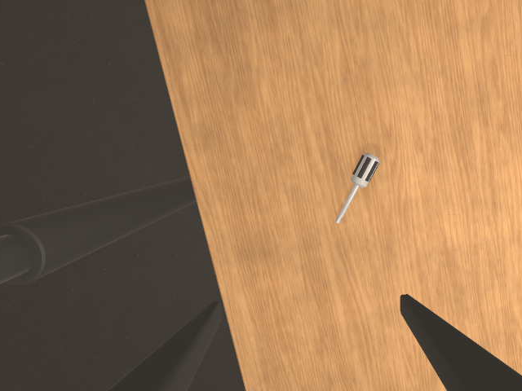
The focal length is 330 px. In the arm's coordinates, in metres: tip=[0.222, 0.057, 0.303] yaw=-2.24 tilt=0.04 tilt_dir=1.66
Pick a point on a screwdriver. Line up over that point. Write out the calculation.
Screwdriver: pixel (360, 179)
Going straight down, the gripper lands at: (312, 199)
Offset right in the image ≈ 0.062 m
Offset up in the image ≈ 0.027 m
Image right, in the arm's axes = (cos(yaw), sin(yaw)) = (cos(-2.24), sin(-2.24)) = (-0.620, -0.784)
Image up, in the arm's axes = (-sin(yaw), cos(yaw)) = (0.784, -0.620)
Move = offset right * image right + offset up * image up = 0.062 * (-0.620, -0.784) + 0.027 * (0.784, -0.620) = (-0.017, -0.065) m
New position = tip + move = (0.222, 0.057) + (-0.017, -0.065) = (0.205, -0.008) m
Distance to move = sqrt((-0.017)^2 + (-0.065)^2) = 0.067 m
Lined up before the move (within 0.02 m)? 0.067 >= 0.02, so no
